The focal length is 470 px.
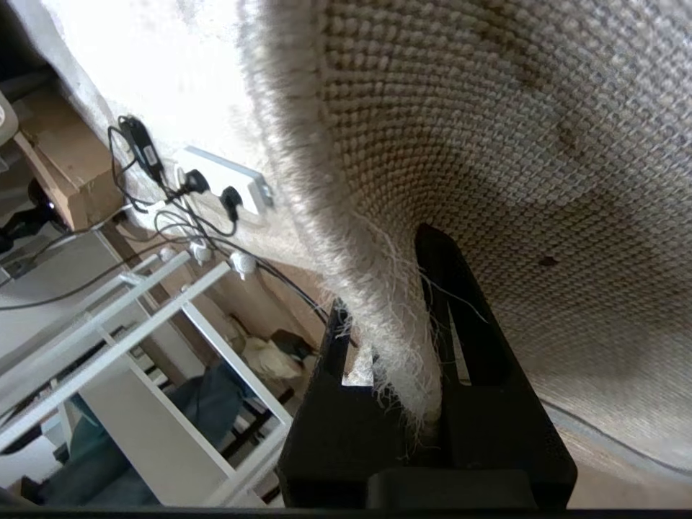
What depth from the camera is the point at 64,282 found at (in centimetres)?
167.8

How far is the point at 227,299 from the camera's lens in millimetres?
1345

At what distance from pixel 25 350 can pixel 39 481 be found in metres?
0.401

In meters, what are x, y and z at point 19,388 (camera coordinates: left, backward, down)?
(0.752, -1.083, 0.298)

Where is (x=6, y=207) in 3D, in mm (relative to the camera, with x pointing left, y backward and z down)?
(1093, -1528, -166)

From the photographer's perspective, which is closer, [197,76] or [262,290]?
[197,76]

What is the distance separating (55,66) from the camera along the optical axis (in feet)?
3.258

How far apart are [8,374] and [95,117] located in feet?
2.034

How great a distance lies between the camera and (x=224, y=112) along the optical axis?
0.615 metres

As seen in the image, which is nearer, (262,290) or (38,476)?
(262,290)

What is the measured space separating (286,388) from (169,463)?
0.332m

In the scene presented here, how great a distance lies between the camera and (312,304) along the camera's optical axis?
879 millimetres

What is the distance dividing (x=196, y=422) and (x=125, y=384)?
0.657ft

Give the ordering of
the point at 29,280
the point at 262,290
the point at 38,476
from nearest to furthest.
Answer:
the point at 262,290 < the point at 38,476 < the point at 29,280

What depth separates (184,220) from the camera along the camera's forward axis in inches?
40.86

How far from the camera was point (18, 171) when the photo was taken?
1525mm

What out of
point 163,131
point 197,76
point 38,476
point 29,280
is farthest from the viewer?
point 29,280

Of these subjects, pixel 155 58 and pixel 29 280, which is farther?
pixel 29 280

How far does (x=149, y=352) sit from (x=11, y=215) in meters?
0.688

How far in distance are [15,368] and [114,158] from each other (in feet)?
1.763

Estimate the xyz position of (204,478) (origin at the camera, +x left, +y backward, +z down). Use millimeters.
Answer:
(297, -982, 463)

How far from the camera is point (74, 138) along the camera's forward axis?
3.562ft

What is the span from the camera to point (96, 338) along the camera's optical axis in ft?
3.461
